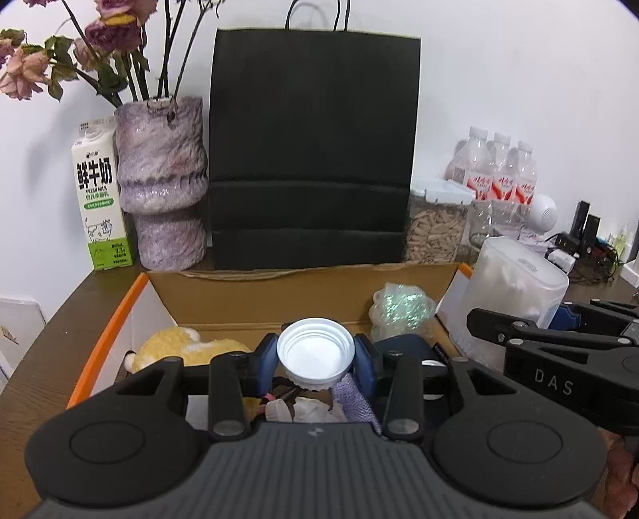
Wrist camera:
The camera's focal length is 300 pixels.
[request] Now find how far the white lid at x=316, y=348 is from the milk carton at x=94, y=155.
[reply] About 0.408 m.
[request] Judging by the image, how wide do you think the white lid at x=316, y=348 is?
[reply] About 0.037 m.
[request] Depth check: which is nearer the camera, the white cap at x=475, y=132 or the white lid at x=316, y=348?
[reply] The white lid.
